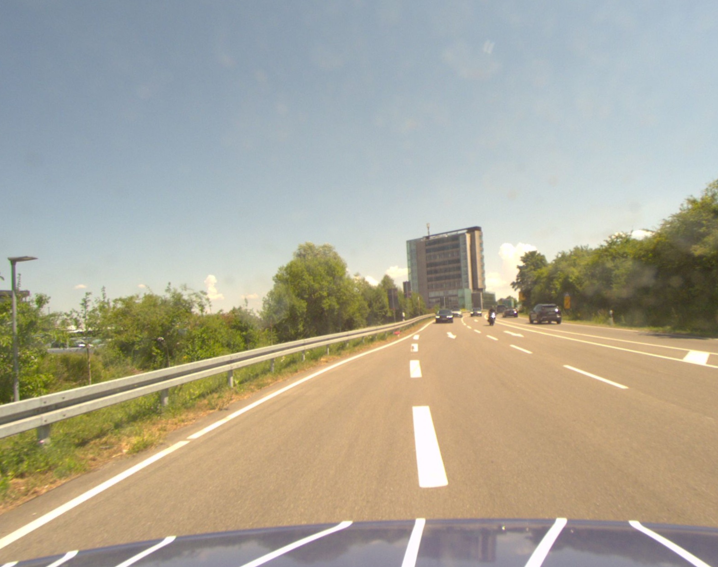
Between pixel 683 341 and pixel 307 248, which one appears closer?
pixel 683 341

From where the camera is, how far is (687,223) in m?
23.2

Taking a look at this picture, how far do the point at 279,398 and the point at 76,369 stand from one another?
13.2 meters

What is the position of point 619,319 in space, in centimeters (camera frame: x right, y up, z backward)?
(1946, -267, -2822)

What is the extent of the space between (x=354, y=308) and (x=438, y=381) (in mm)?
45370

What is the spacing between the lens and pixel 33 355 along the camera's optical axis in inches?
575

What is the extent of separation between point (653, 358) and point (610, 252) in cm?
2889

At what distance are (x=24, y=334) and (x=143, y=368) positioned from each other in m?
8.12

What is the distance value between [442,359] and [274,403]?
21.9 ft

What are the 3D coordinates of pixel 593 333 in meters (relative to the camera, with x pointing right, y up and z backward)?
(12.73, -2.69, -20.65)

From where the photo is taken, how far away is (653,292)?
26.6 m

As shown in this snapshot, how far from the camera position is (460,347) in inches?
651

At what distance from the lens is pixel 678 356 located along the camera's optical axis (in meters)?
11.0

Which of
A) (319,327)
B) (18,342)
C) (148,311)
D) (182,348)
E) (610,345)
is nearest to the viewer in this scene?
(18,342)

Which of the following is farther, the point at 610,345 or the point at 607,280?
the point at 607,280

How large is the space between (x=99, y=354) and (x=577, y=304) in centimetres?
4368

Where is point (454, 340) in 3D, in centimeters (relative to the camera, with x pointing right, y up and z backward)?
(481, -283, -1982)

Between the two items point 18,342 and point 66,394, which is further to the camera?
point 66,394

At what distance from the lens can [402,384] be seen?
9.09 metres

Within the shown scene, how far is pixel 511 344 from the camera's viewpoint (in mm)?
16938

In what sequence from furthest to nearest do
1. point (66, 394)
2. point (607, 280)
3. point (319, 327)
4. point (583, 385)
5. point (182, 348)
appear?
point (319, 327)
point (607, 280)
point (182, 348)
point (66, 394)
point (583, 385)

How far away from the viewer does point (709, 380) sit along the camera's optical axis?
7.56m

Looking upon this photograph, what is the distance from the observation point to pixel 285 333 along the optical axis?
1514 inches
